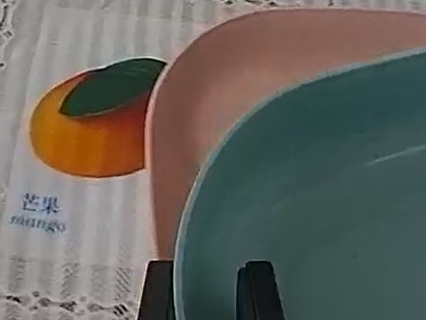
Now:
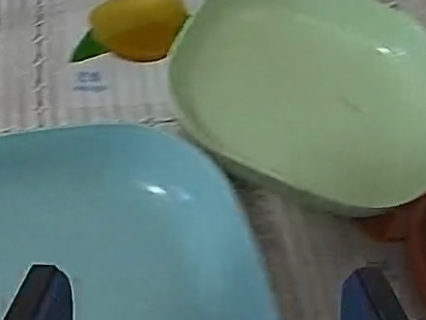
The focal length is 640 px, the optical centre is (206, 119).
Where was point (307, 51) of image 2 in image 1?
out of view
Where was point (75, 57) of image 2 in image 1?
out of view
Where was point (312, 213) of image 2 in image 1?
out of view
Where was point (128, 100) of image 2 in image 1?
out of view
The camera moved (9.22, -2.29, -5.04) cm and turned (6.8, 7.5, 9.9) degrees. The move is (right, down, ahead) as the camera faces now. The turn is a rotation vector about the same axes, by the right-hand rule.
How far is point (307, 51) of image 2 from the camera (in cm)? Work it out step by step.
Same point in image 1: out of view, so can't triangulate
Estimated depth ≈ 36.3 cm
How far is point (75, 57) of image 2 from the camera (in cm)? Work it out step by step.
Same point in image 1: out of view, so can't triangulate
Estimated depth ≈ 32.8 cm
